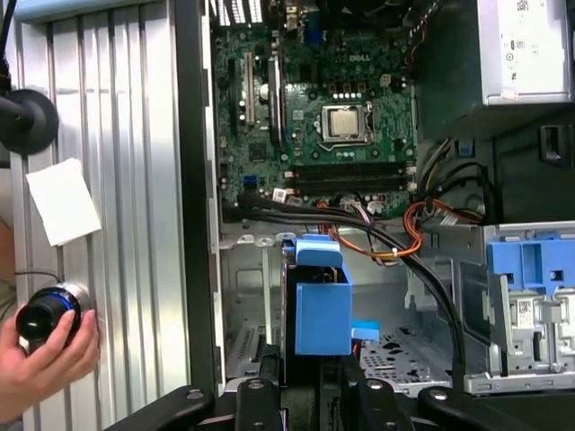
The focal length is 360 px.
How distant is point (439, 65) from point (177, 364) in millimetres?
474

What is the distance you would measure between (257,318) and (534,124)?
15.01 inches

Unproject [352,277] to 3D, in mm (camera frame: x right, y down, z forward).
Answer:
(83, 73, 457)

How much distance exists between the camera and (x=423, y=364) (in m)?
0.35

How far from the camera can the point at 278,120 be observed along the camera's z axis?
0.37 metres

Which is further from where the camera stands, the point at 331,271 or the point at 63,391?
the point at 63,391

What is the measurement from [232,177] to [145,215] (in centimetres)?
12.4

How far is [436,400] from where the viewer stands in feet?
0.34

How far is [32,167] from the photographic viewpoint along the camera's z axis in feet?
1.48

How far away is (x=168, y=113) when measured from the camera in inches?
17.96

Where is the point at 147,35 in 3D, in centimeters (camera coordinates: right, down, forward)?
(-18.2, -24.0, 45.7)

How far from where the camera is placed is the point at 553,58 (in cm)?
30.5

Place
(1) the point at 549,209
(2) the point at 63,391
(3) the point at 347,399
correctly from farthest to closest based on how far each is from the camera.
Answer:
(2) the point at 63,391
(1) the point at 549,209
(3) the point at 347,399

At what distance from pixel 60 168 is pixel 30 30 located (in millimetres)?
183

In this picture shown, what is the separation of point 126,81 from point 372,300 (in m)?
0.43

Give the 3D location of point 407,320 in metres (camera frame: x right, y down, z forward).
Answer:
(0.154, 0.129, 0.457)

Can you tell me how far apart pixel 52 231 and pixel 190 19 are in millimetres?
327

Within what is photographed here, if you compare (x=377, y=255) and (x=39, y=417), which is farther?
(x=39, y=417)

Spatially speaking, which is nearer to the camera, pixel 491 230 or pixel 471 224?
pixel 491 230

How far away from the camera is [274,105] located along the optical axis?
0.37 m

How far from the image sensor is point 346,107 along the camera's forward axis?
438mm

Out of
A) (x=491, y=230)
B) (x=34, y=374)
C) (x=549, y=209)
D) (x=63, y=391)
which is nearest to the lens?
(x=491, y=230)

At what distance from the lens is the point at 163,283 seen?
0.45 meters
